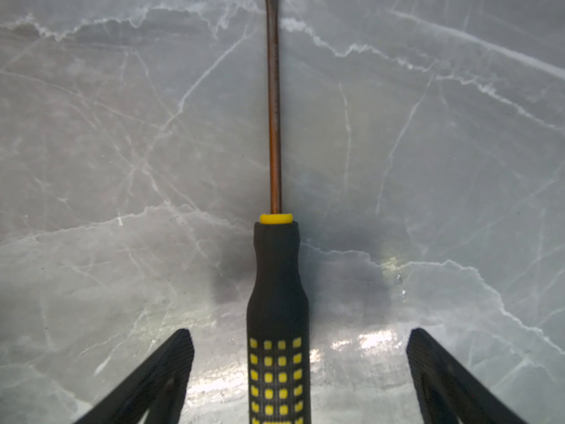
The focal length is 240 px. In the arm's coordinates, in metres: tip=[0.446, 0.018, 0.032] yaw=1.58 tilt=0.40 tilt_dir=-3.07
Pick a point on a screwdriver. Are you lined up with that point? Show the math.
Screwdriver: at (278, 311)
Going straight down, the gripper lands at: (303, 342)
Offset right in the picture ≈ -0.010 m
Offset up in the picture ≈ 0.013 m
Picture right, in the arm's axes = (cos(yaw), sin(yaw)) = (cos(1.58), sin(1.58)) = (-0.009, 1.000)
Picture up, in the arm's axes = (-sin(yaw), cos(yaw)) = (-1.000, -0.009)
Move = offset right × picture right + offset up × picture up = -0.010 × (-0.009, 1.000) + 0.013 × (-1.000, -0.009) = (-0.013, -0.010) m
Goal = tip + move = (0.446, 0.018) + (-0.013, -0.010) = (0.433, 0.008) m
Distance to move = √((-0.013)² + (-0.010)²) = 0.016 m
Lined up (within 0.02 m)? 0.016 < 0.02, so yes
